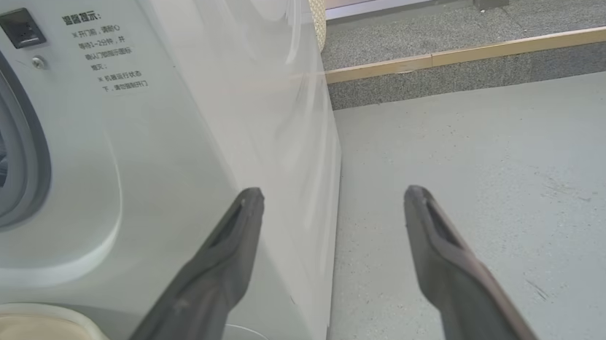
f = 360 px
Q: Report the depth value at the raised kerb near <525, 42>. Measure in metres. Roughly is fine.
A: 0.83 m
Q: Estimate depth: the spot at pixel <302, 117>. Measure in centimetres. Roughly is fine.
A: 49 cm
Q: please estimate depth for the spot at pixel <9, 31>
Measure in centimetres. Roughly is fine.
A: 23 cm
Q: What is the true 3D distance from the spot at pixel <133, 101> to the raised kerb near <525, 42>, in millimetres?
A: 930 mm
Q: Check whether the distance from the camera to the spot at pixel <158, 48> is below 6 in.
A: No
